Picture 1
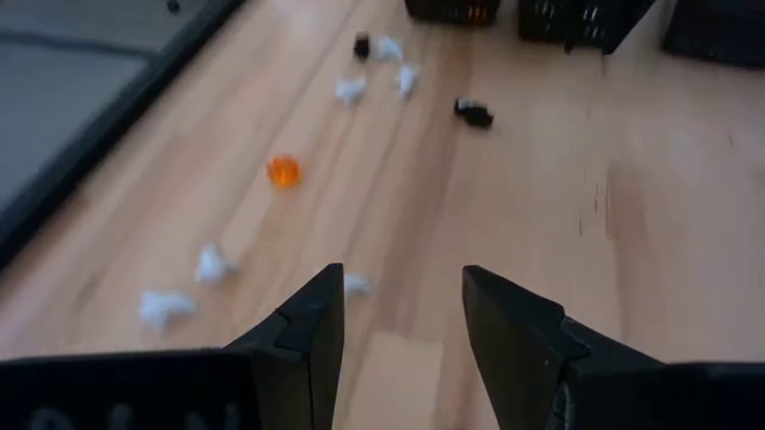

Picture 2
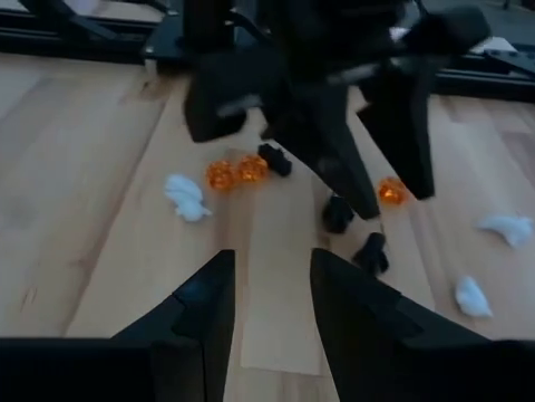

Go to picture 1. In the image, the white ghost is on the left.
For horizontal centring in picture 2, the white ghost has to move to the left.
